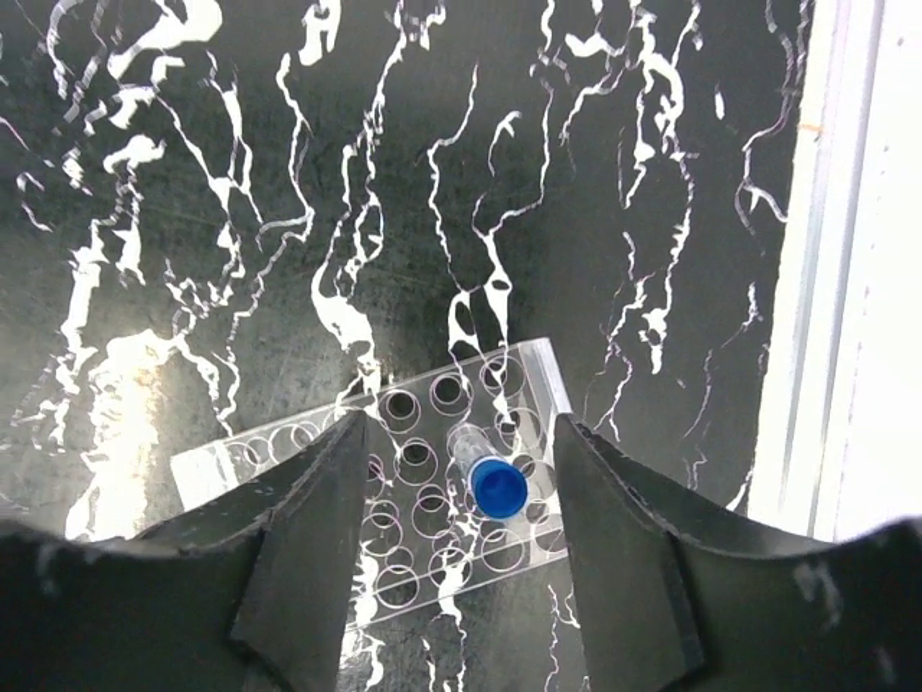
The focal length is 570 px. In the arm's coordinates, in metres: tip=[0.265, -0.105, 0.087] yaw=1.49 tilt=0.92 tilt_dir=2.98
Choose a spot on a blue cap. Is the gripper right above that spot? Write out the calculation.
Blue cap: pixel (497, 488)
Where the gripper would land: (443, 409)
Offset right in the picture: about 0.008 m
Offset up in the picture: about -0.014 m
Picture right, in the arm's axes = (cos(yaw), sin(yaw)) = (cos(1.49), sin(1.49)) = (0.081, 0.997)
Picture up, in the arm's axes = (-sin(yaw), cos(yaw)) = (-0.997, 0.081)
Move = offset right * picture right + offset up * picture up = 0.008 * (0.081, 0.997) + (-0.014) * (-0.997, 0.081) = (0.015, 0.007) m
Goal = tip + move = (0.265, -0.105) + (0.015, 0.007) = (0.280, -0.098) m
Distance to move = sqrt(0.015^2 + 0.007^2) = 0.017 m
Lined up (within 0.02 m)? 0.017 < 0.02, so yes
